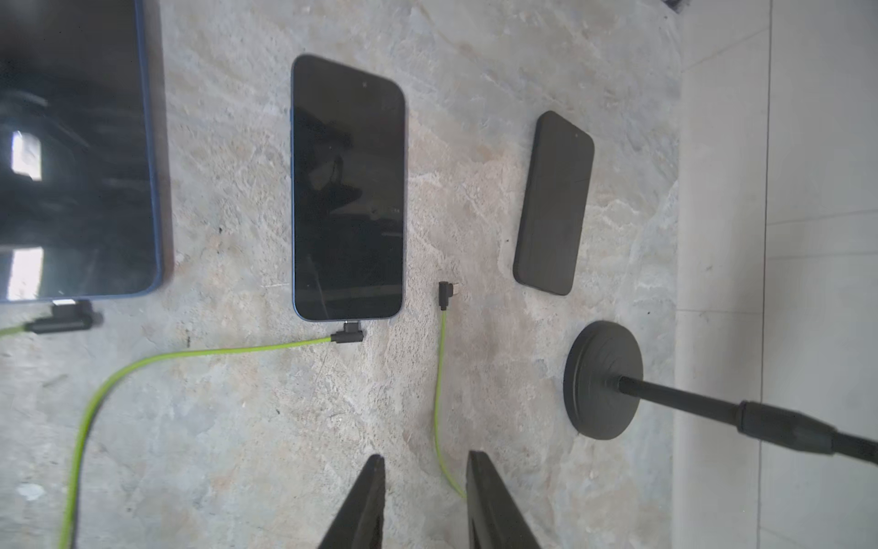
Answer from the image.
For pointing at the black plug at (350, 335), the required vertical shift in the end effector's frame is down.
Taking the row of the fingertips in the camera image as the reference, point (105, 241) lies above it.
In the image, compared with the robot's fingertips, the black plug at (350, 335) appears higher.
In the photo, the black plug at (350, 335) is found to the left of the gripper.
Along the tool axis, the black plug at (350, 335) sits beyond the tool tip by 4.2 inches.
